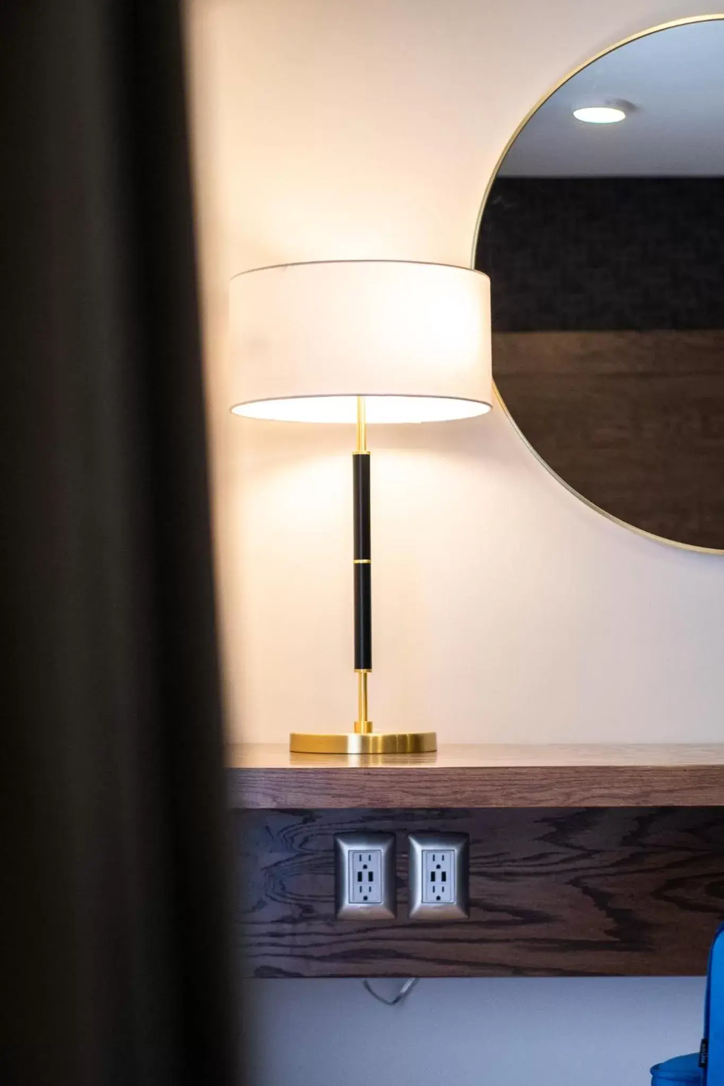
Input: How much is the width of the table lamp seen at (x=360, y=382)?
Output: Around 33 centimeters
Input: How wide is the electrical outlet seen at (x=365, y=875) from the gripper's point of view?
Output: Around 8 centimeters
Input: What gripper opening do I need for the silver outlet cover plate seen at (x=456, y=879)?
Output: Around 8 centimeters
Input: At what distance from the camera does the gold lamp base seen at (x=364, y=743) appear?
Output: Around 249 centimeters
